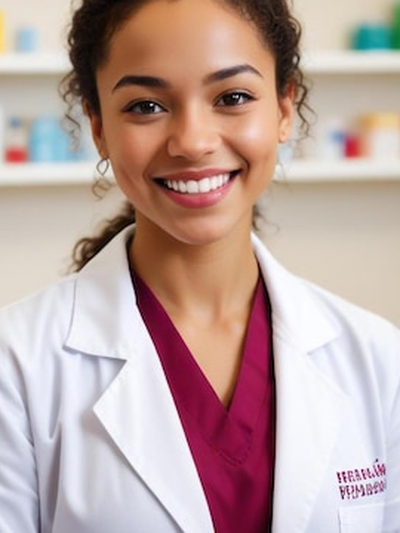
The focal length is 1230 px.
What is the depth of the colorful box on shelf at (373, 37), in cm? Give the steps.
Opposite edges: (350, 37), (392, 37)
Real size ≈ 12.0 cm
Size in pixels = 392 - 350 = 42 px
Distance from the camera = focal length × real size / size in pixels = 1230 × 12.0 / 42 = 351.4 cm
